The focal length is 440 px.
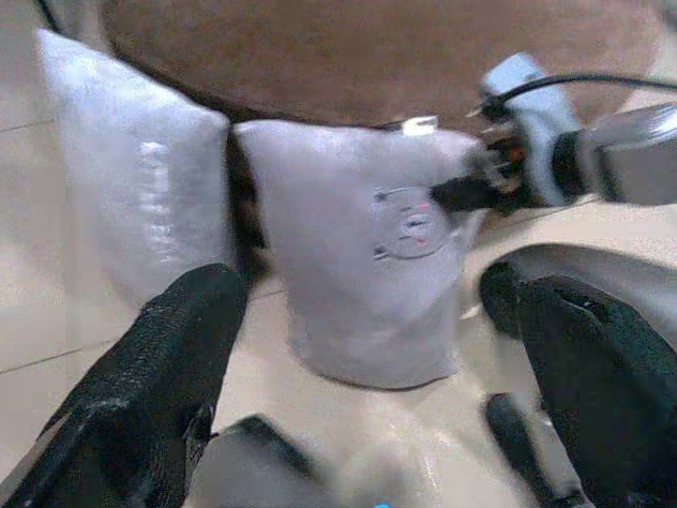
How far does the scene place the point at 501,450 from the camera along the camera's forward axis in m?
0.635

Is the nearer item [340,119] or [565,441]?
[565,441]

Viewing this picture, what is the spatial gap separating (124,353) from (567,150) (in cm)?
33.7

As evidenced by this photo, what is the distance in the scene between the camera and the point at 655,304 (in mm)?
322

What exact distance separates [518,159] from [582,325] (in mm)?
304

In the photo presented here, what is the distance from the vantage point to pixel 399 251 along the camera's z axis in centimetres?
43.1

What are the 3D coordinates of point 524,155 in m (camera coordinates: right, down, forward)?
(0.146, -0.077, 0.340)

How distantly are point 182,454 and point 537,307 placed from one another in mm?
75

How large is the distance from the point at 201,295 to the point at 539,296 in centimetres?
6.9

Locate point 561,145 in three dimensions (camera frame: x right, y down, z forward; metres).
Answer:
(0.168, -0.081, 0.323)

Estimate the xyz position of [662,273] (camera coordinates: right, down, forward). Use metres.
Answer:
(0.256, 0.016, 0.339)

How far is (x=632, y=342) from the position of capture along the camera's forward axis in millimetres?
68

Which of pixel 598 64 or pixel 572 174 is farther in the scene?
pixel 598 64

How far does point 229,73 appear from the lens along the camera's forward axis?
471 mm

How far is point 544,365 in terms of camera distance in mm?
90

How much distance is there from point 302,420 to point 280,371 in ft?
0.267

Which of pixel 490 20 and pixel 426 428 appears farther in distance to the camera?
pixel 426 428

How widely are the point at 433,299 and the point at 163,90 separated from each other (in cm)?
35.0

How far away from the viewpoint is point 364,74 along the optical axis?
45.3 centimetres

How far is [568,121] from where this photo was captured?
33.3 cm

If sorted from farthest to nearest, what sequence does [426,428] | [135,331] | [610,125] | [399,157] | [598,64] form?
[426,428] > [598,64] > [399,157] > [610,125] > [135,331]

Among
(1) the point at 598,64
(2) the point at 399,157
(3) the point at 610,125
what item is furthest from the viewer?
(1) the point at 598,64

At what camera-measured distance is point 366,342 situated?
532 millimetres
